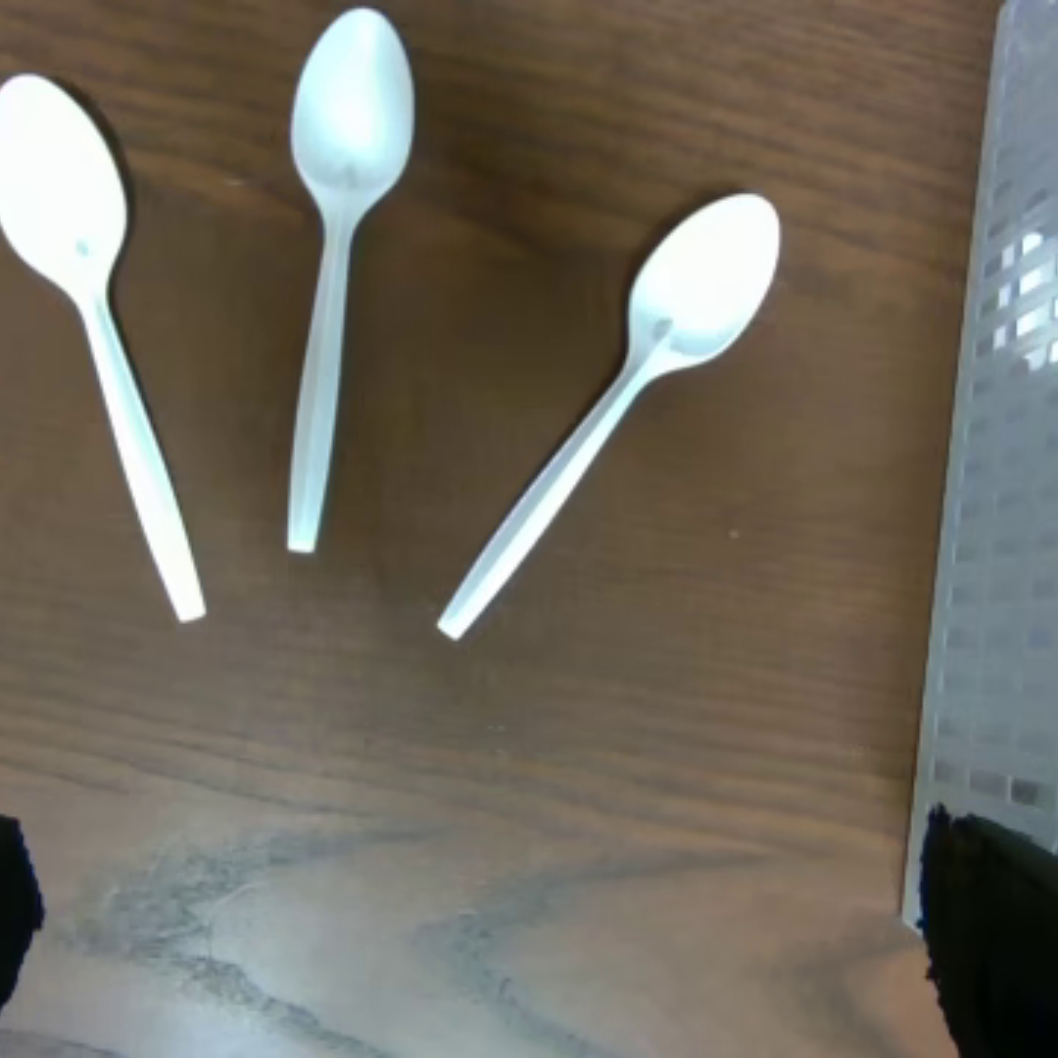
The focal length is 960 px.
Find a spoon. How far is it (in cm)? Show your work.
Position in the image: (703, 280)
Endpoints: (442, 631), (765, 201)
Apparent size = √((765 − 442)² + (631 − 201)²) = 538 px
Real size ≈ 17.1 cm
Depth = focal length × real size / apparent size = 960 × 17.1 / 538 = 30.5 cm
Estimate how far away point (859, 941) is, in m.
0.296
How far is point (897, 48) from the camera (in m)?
0.331
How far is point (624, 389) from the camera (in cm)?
30.2
